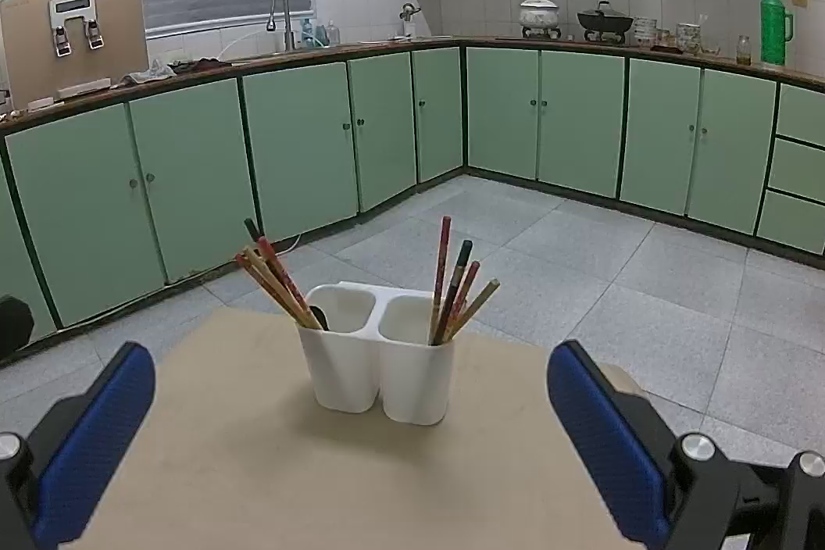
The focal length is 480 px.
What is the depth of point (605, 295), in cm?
146.8
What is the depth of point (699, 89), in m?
1.593
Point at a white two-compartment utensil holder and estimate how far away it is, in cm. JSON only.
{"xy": [373, 346], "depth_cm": 41.9}
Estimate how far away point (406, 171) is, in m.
2.370
